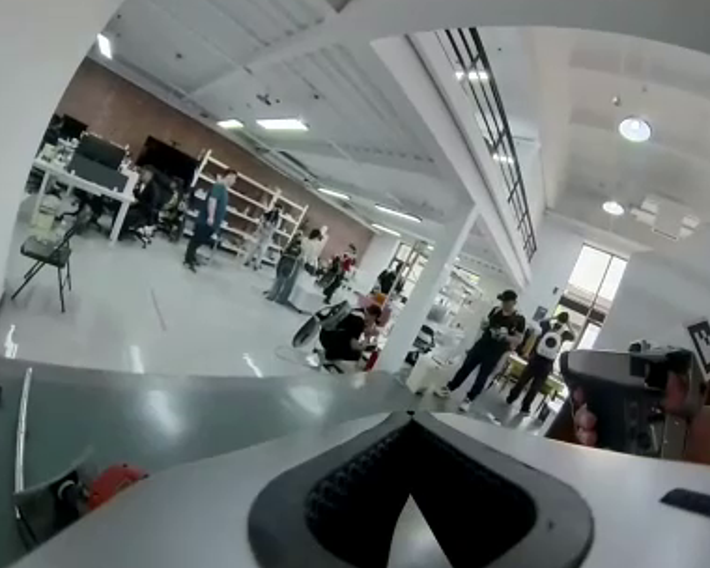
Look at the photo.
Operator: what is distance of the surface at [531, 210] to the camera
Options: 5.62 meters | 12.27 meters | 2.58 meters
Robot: 5.62 meters
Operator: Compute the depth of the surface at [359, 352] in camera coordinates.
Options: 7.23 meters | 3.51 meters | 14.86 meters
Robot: 3.51 meters
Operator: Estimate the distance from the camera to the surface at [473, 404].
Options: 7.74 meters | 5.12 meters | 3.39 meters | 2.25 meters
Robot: 3.39 meters
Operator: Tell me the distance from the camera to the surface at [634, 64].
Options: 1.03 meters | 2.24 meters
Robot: 2.24 meters
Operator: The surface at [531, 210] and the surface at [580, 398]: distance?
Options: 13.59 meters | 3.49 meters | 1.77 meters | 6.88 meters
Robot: 6.88 meters
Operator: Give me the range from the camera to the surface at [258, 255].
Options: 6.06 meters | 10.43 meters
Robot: 6.06 meters
